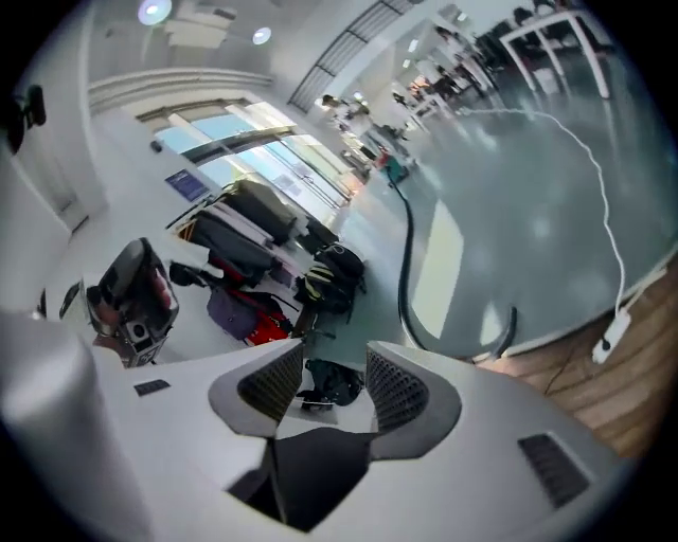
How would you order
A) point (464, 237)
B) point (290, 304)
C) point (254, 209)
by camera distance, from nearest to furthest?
point (464, 237) < point (254, 209) < point (290, 304)

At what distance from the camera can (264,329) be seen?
1.054m

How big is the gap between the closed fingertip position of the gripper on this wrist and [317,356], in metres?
1.350

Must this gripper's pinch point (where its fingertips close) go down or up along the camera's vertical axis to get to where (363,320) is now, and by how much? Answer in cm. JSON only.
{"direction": "down", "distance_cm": 33.8}

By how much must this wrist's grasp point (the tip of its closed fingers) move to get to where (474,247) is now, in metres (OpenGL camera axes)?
(0.770, 0.156, -0.612)

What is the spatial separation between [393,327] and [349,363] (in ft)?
1.354

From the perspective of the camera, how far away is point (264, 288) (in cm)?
142.9

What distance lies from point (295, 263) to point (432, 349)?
1.209m

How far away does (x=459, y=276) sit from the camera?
2.323 ft

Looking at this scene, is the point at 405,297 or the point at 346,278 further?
the point at 346,278

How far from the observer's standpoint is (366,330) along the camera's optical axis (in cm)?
103.8

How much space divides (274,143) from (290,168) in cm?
91.4

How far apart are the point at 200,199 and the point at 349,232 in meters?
2.048

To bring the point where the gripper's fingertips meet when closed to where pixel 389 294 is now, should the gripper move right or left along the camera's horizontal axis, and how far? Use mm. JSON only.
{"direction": "right", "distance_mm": 382}

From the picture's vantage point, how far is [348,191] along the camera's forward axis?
4.203m

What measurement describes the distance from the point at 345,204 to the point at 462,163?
117.01 inches

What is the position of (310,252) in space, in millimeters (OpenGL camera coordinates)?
(-316, 178, -2089)

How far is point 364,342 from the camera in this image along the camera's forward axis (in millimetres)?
983

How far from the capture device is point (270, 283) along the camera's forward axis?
1.459 meters

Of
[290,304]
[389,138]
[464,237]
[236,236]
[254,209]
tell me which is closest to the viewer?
[464,237]

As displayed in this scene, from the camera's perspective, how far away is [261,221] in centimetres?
123.5

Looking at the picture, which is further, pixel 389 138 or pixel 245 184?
pixel 389 138

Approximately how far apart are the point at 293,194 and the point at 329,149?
2479 mm

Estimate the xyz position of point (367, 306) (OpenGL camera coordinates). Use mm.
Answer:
(241, -305, -1175)

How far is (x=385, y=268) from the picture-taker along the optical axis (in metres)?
1.273

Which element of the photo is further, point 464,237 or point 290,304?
point 290,304

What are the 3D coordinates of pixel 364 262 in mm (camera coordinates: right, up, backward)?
(297, 40, -1577)
